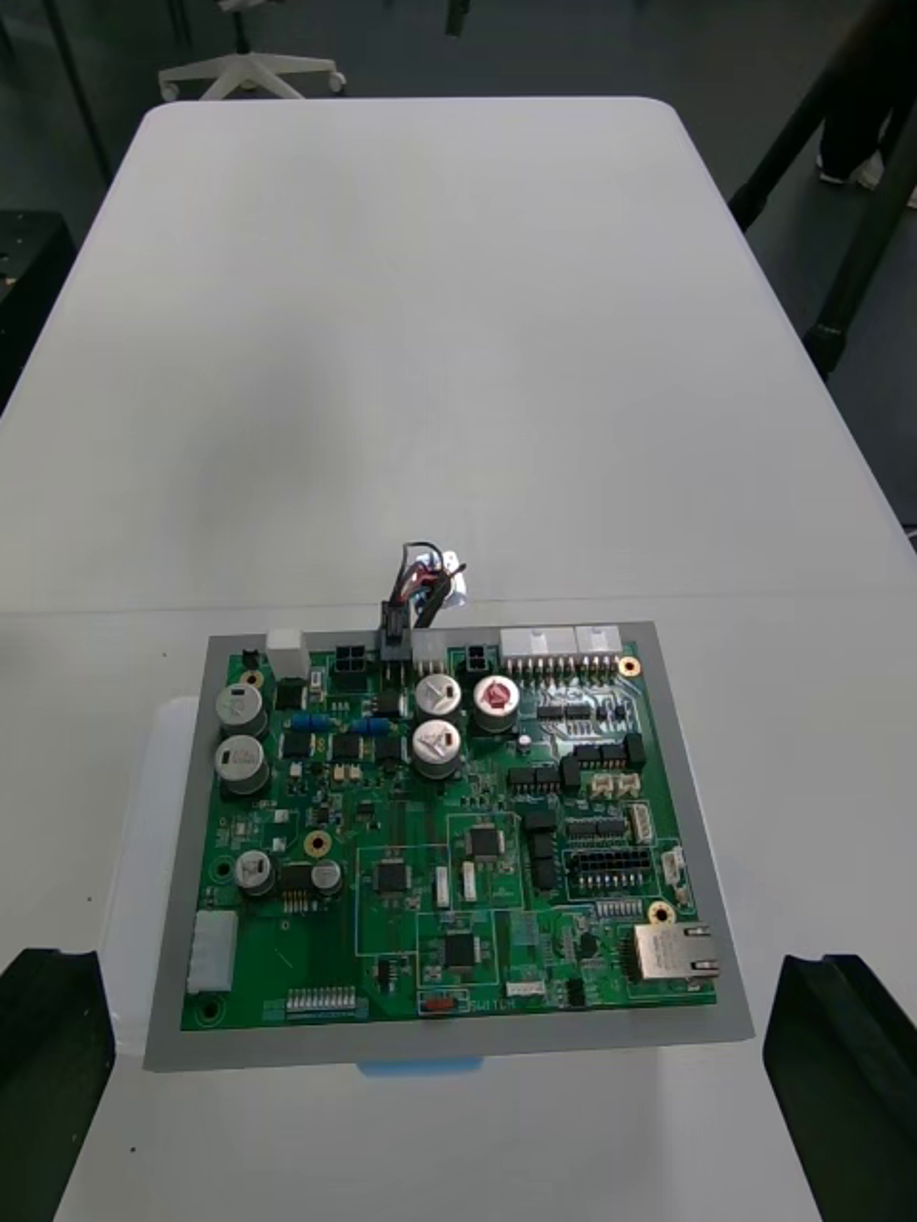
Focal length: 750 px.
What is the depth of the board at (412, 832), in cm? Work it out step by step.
Actual size ~ 17.2 cm
Edge pixels: (205, 841), (676, 821)
Apparent size = sqrt((676 - 205)**2 + (841 - 821)**2) = 471 px
Depth = focal length * actual size / apparent size = 750 * 17.2 / 471 = 27.4 cm
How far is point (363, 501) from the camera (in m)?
0.570
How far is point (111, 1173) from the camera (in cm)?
32.9
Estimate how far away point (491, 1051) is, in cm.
23.4
